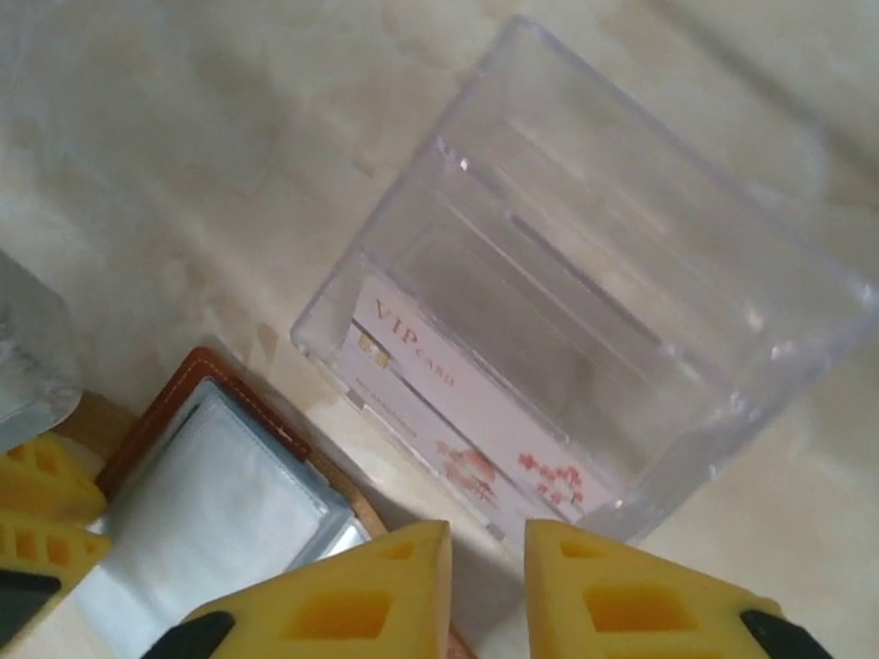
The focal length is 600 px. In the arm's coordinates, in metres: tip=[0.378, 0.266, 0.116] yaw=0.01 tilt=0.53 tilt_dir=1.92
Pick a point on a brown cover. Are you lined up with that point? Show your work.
Brown cover: pixel (203, 362)
Spot straight below the gripper: (547, 446)
Error right in the image ~ -0.123 m
Error up in the image ~ 0.027 m
Image right, in the arm's axes = (cos(yaw), sin(yaw)) = (cos(0.01), sin(0.01)) = (1.000, 0.010)
Image up, in the arm's axes = (-sin(yaw), cos(yaw)) = (-0.010, 1.000)
Move = error right * image right + error up * image up = -0.123 * (1.000, 0.010) + 0.027 * (-0.010, 1.000) = (-0.123, 0.026) m
Target = tip + move = (0.378, 0.266) + (-0.123, 0.026) = (0.255, 0.292) m
Length of the move = sqrt((-0.123)**2 + 0.026**2) = 0.126 m
Lined up (within 0.02 m)? 0.126 >= 0.02, so no
